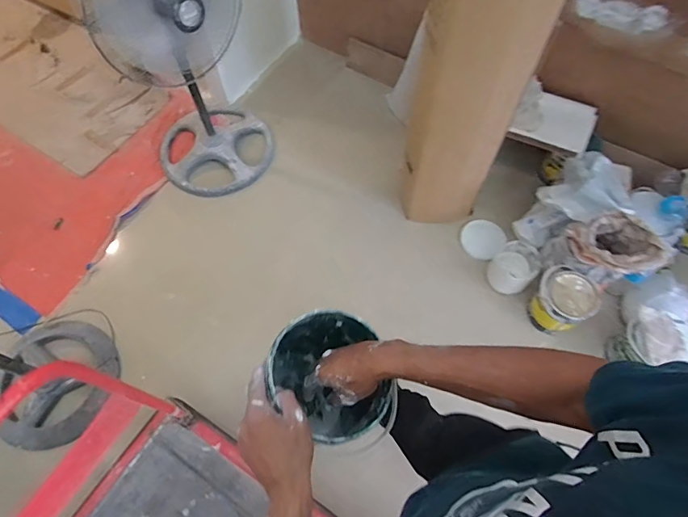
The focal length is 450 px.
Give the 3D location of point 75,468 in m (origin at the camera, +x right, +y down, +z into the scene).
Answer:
(-0.568, 0.445, 0.953)

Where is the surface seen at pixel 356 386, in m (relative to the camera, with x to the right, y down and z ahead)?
(0.016, 0.161, 0.568)

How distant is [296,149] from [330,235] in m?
0.407

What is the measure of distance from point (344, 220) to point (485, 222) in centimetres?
59.9

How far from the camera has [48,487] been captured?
93.8cm

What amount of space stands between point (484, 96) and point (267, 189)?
1043 mm

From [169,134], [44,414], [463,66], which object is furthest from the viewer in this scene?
[169,134]

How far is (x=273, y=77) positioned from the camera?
2.059m

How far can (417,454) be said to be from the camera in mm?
1092

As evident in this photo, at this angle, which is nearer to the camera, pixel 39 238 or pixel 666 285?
pixel 666 285

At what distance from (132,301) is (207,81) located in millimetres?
1038

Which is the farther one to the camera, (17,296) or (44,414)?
(17,296)

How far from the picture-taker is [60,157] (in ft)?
6.612

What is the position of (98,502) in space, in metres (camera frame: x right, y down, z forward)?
(-0.668, 0.666, 1.229)

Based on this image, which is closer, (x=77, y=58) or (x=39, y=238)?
(x=39, y=238)

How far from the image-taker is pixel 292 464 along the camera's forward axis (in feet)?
1.620

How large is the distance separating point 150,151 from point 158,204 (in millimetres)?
269

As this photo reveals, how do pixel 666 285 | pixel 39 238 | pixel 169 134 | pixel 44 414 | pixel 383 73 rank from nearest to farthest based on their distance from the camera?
1. pixel 44 414
2. pixel 666 285
3. pixel 39 238
4. pixel 169 134
5. pixel 383 73

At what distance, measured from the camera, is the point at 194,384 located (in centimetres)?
162.0

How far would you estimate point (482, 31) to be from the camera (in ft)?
3.595

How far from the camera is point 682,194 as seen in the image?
1630mm

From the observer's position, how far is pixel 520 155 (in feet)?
6.627

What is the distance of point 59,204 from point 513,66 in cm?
177.9
